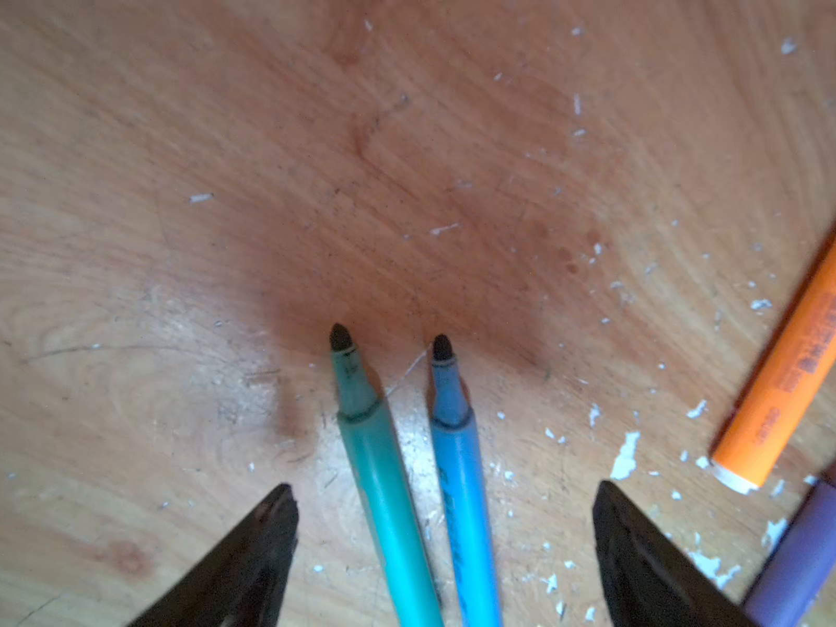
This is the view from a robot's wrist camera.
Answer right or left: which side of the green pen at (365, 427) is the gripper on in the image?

right

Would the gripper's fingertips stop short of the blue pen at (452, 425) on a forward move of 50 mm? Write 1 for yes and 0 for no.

0

